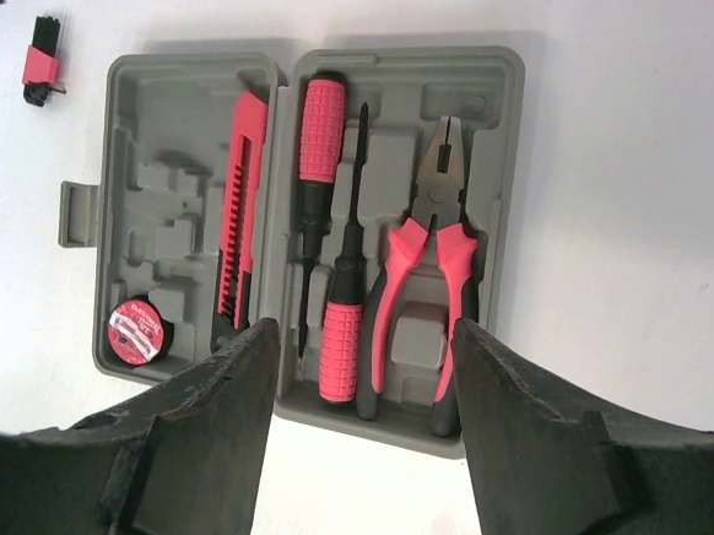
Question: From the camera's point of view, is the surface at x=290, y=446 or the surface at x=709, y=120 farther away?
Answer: surface at x=290, y=446

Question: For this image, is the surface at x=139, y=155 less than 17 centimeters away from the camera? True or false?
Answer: false

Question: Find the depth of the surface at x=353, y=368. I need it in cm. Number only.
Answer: 25.7

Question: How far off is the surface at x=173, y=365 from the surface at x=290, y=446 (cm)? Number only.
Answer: 9.0

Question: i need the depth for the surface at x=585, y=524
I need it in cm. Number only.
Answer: 6.2

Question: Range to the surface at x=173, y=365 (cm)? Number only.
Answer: 30.7

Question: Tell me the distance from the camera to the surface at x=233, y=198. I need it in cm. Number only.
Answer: 28.2

